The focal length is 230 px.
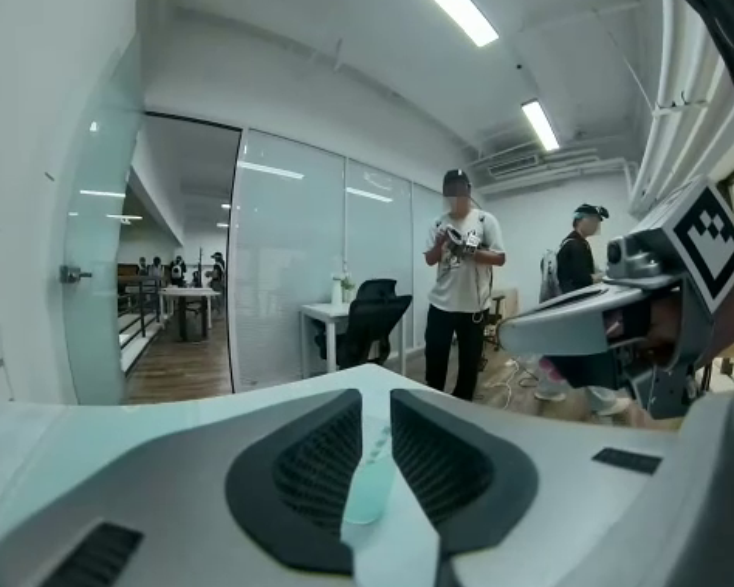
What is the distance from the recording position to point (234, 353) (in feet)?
5.833

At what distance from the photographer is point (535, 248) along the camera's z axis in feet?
12.316

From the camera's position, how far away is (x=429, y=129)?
321.4cm

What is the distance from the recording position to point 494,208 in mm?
4270

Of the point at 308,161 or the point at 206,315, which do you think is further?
the point at 206,315

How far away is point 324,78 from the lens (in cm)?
201.7

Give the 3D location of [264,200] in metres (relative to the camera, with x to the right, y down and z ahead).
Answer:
(-0.899, -0.792, 1.843)

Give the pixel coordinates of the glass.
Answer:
(366, 474)

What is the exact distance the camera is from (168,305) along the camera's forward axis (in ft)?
11.095

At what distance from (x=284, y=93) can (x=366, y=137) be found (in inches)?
42.02

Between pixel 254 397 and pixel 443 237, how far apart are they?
4.254 ft

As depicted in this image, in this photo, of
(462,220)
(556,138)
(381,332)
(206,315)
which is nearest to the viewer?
(462,220)

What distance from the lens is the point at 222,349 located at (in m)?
2.839

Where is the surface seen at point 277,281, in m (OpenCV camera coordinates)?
(-0.779, -0.102, 1.981)

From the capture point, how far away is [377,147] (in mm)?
2576

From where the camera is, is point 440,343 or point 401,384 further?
point 440,343

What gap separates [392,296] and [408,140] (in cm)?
258.3

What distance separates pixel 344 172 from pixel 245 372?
2.177 meters
